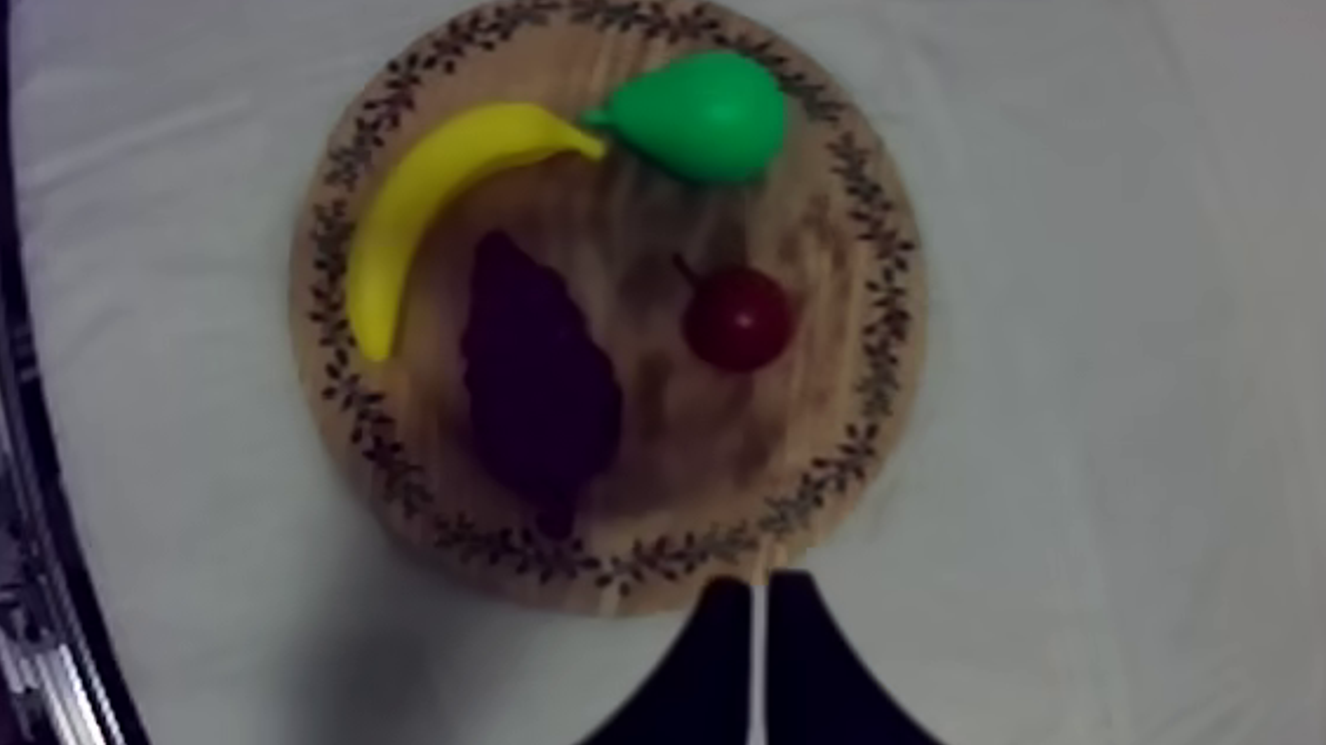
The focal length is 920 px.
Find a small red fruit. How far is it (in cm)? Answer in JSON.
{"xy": [739, 318], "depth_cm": 39.4}
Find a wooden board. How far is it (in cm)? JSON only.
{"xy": [868, 229], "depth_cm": 45.0}
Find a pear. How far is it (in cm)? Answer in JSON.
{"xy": [694, 118], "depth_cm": 38.3}
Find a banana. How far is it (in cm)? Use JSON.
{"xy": [438, 191], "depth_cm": 37.3}
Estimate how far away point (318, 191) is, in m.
0.38
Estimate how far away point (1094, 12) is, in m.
0.49
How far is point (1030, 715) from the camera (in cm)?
45.9
